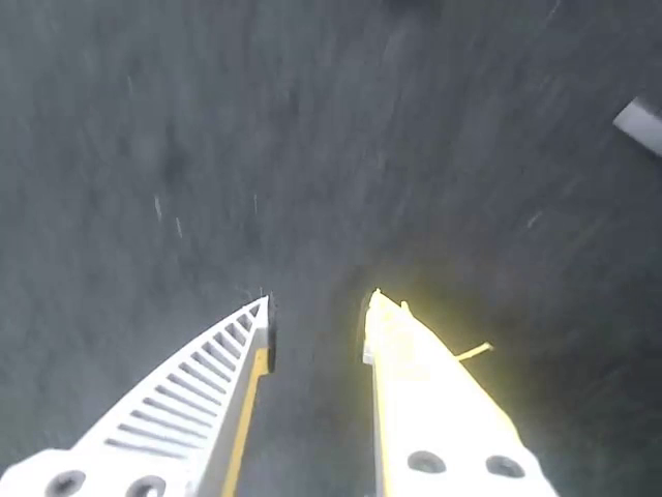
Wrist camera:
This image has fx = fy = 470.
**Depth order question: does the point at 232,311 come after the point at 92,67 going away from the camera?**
no

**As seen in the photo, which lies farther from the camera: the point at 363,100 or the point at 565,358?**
point at 363,100

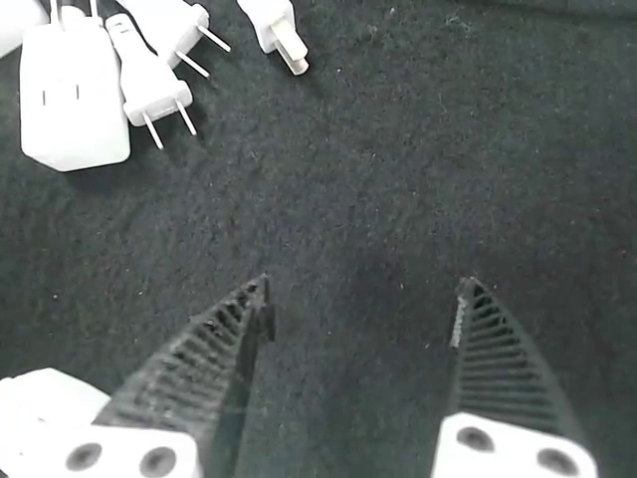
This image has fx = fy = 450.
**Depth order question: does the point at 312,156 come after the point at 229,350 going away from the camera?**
yes

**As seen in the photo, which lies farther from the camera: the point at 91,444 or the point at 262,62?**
point at 262,62

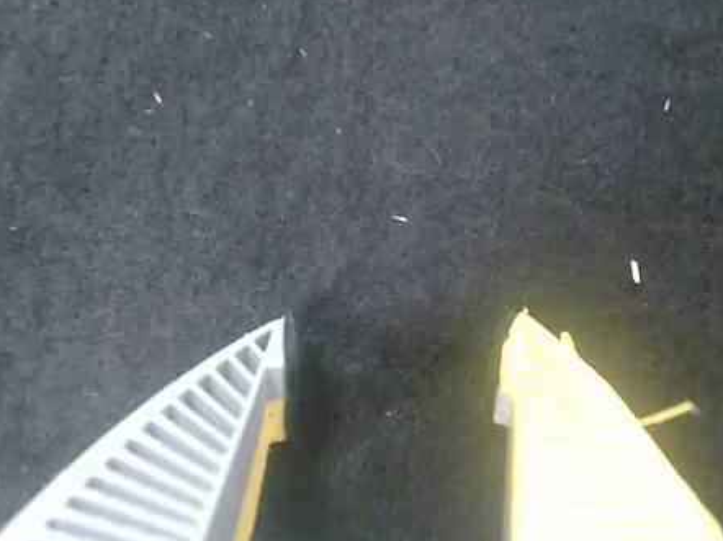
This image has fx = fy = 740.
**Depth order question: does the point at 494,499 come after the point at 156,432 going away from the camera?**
yes

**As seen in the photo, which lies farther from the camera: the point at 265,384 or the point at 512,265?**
point at 512,265

